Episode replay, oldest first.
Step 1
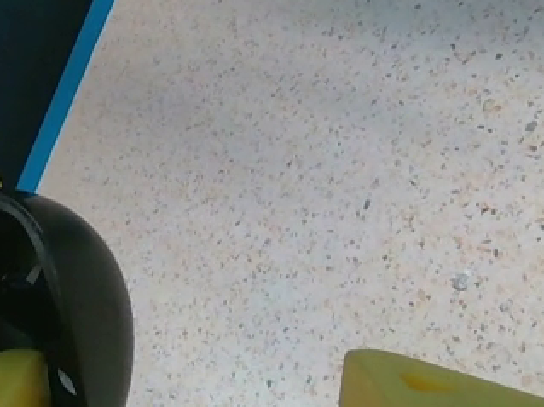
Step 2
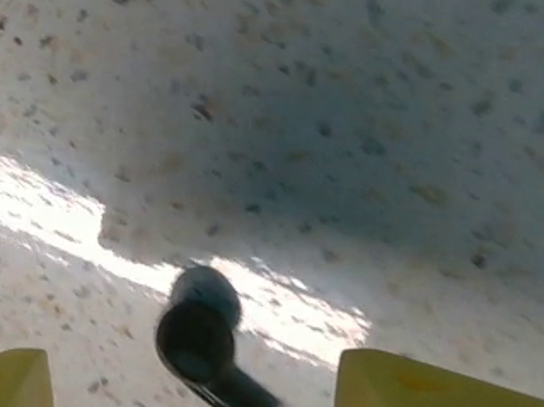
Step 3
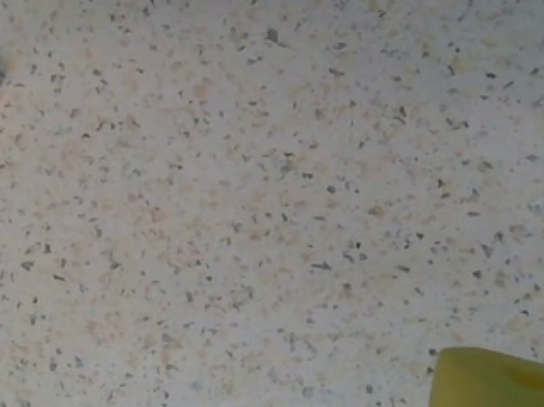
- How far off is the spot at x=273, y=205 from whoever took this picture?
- The spot at x=273, y=205 has a depth from the camera of 7.8 inches.
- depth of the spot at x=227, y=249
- In this image, the depth of the spot at x=227, y=249 is roughly 8.0 inches.
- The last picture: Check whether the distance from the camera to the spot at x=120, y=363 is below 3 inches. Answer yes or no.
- No
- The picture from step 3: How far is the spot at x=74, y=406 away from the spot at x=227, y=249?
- The distance separating the spot at x=74, y=406 and the spot at x=227, y=249 is roughly 3.0 inches.
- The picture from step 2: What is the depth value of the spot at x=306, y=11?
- In camera coordinates, the spot at x=306, y=11 has a depth of 4.2 inches.
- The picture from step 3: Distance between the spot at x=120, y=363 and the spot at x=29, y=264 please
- The vector from the spot at x=120, y=363 to the spot at x=29, y=264 has a length of 1.7 inches.
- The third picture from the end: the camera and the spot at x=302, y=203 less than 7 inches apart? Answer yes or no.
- No
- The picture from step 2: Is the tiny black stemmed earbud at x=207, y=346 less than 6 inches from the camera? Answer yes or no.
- Yes
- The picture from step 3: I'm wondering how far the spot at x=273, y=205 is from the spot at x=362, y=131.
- The direct distance between the spot at x=362, y=131 and the spot at x=273, y=205 works out to 1.3 inches.
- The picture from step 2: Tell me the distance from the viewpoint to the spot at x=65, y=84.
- The camera is separated from the spot at x=65, y=84 by 4.5 inches.
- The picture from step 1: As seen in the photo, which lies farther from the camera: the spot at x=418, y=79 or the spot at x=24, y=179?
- Between the spot at x=418, y=79 and the spot at x=24, y=179, the greater distance from the camera belongs to the spot at x=24, y=179.
